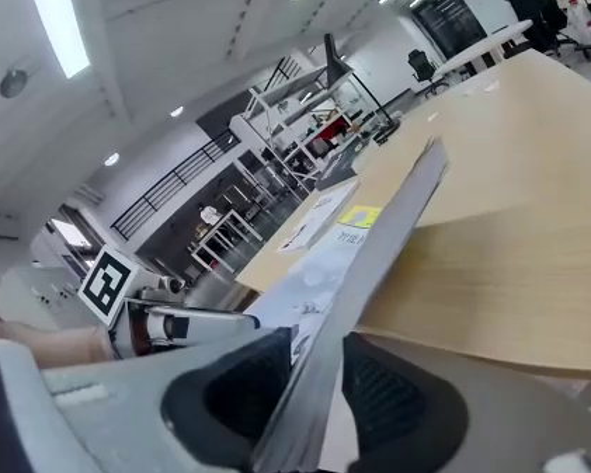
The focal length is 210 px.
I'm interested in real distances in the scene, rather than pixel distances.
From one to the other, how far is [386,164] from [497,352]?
52.1cm

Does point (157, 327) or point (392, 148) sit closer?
point (157, 327)

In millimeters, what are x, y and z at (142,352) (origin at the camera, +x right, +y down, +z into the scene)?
(-148, 112, 170)

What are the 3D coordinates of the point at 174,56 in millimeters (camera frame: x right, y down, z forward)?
(-1504, -2120, 1917)

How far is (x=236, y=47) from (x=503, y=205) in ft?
12.438

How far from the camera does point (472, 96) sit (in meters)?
0.413

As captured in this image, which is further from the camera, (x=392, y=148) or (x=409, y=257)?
(x=392, y=148)

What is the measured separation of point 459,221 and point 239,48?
3.726 meters

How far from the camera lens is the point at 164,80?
2.170m

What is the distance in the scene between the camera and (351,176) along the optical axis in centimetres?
67.9

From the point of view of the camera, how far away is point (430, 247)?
21.7 centimetres

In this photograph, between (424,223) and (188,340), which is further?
(424,223)

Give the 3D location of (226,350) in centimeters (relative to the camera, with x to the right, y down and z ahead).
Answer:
(-2.8, 4.5, 7.8)

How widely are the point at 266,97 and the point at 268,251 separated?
264.1cm

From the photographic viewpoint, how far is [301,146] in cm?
257.7

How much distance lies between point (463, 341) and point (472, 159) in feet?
0.935

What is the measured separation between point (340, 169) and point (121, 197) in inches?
312.42

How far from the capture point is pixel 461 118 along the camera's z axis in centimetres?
37.7

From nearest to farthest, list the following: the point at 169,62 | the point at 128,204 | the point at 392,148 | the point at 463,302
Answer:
1. the point at 463,302
2. the point at 392,148
3. the point at 169,62
4. the point at 128,204

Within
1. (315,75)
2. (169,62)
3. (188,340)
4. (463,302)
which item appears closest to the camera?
(463,302)

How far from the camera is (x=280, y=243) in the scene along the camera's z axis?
716 millimetres

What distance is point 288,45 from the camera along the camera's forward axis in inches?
127.55

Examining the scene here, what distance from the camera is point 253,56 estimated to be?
114.93 inches
